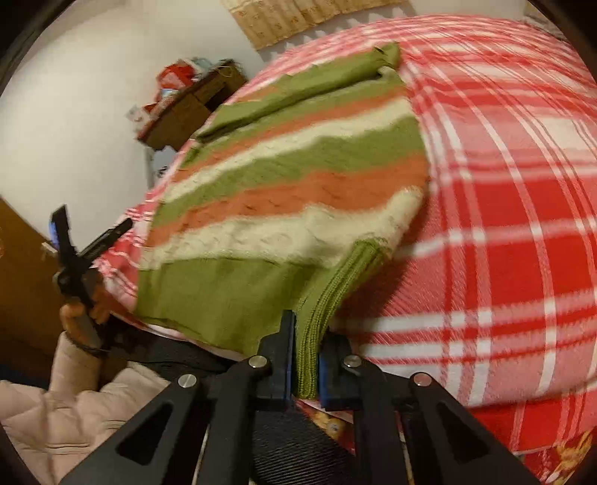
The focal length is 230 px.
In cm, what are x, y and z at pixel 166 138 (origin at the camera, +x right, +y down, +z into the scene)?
(-112.6, -99.9, 150.6)

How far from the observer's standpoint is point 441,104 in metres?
0.149

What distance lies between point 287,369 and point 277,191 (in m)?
0.154

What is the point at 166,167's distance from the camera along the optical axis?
167.6cm

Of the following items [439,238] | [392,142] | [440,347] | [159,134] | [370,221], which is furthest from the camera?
[159,134]

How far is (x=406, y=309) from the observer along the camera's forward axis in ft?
0.340

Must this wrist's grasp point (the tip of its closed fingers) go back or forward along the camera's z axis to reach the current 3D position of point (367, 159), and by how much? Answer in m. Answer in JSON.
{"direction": "forward", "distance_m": 0.033}

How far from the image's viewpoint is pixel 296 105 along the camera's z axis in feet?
0.957

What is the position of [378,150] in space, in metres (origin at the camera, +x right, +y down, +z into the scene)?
(0.061, -0.084, 0.160)

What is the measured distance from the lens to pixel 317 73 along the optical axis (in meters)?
0.354

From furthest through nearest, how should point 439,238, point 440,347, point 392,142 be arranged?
point 392,142 > point 439,238 > point 440,347

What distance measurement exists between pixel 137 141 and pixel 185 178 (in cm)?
188.8

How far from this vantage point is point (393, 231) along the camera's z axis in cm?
12.0

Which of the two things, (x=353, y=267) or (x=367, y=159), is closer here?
(x=353, y=267)

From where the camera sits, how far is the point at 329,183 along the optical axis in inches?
6.53

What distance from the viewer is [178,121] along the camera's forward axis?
1347 millimetres

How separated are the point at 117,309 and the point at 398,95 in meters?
0.466

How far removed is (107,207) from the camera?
1.305m

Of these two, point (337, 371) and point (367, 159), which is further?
point (367, 159)

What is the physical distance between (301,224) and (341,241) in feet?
0.109

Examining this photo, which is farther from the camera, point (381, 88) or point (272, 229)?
point (381, 88)

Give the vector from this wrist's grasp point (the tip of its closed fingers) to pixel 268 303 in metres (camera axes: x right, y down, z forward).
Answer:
(-0.021, -0.006, 0.016)

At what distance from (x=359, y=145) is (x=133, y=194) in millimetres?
2020

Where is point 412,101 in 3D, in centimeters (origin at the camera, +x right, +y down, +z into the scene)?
(11.1, -15.4, 16.9)

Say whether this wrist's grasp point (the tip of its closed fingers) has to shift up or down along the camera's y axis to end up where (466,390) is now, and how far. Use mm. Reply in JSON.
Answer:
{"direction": "down", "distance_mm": 23}

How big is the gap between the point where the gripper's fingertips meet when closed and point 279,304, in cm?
2.1

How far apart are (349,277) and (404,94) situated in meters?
0.213
